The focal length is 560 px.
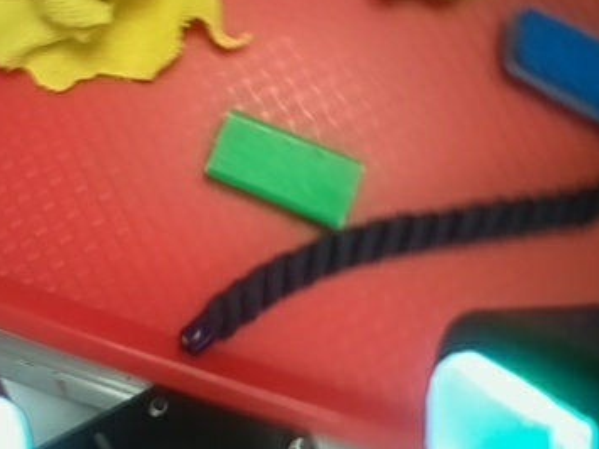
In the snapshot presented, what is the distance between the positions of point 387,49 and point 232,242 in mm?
109

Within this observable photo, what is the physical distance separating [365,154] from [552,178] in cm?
8.5

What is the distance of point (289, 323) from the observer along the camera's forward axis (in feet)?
0.794

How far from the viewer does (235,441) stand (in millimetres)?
233

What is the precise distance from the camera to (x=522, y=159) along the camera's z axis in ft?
0.832

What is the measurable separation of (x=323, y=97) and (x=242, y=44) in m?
0.042

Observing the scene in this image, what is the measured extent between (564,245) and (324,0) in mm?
151

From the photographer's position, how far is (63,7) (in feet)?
0.658

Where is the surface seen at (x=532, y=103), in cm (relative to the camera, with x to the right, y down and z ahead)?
(10.4, -5.4, 25.5)

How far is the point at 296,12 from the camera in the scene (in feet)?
0.798

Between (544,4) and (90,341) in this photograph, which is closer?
(90,341)

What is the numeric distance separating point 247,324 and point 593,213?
155 millimetres

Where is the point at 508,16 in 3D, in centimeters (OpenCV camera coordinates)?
(9.5, -9.4, 25.5)

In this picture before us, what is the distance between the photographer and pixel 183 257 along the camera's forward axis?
9.37 inches

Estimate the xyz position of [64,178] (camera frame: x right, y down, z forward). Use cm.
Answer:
(-10.2, -2.0, 23.3)

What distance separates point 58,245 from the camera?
0.233 meters

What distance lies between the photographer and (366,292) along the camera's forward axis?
0.807ft

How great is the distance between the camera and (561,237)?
254 millimetres

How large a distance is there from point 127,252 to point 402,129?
131mm
